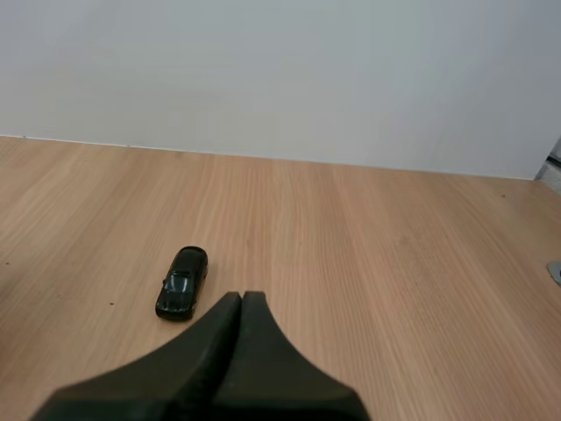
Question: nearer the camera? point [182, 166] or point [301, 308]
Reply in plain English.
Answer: Point [301, 308] is nearer the lens.

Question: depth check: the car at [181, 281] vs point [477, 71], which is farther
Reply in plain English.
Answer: That would be point [477, 71].

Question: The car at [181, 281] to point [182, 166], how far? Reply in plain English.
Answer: roughly 0.218 meters

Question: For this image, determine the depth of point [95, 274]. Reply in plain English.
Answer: Maybe 0.280 meters.

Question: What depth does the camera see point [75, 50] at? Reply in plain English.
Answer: 0.393 meters.

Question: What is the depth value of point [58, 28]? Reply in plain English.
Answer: 0.378 meters or so.

